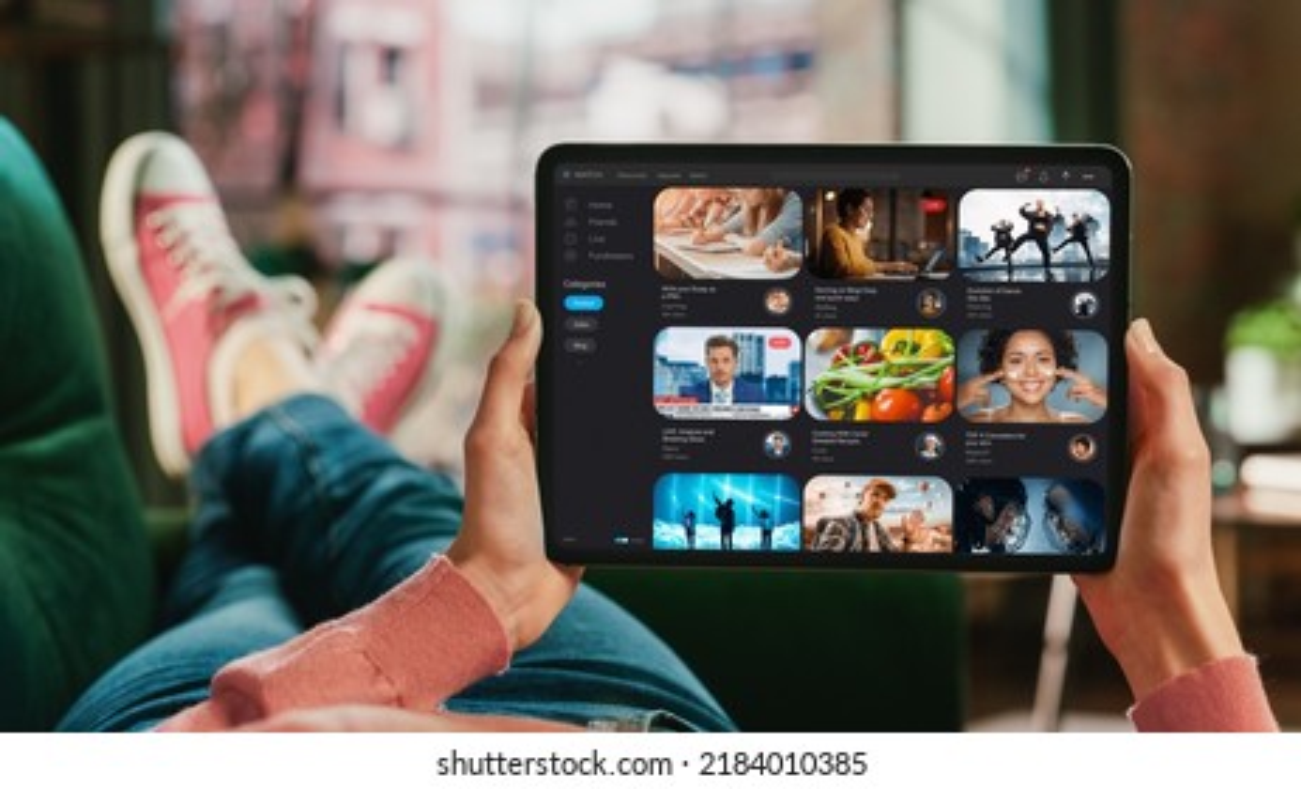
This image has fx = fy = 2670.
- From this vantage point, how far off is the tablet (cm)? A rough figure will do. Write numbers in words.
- One hundred thirty-one centimetres
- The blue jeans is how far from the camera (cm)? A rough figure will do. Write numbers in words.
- One hundred seventy-six centimetres
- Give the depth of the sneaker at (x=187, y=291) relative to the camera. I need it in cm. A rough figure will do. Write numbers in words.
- Two hundred thirty-one centimetres
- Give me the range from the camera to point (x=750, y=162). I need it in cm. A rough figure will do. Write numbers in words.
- One hundred thirty-two centimetres
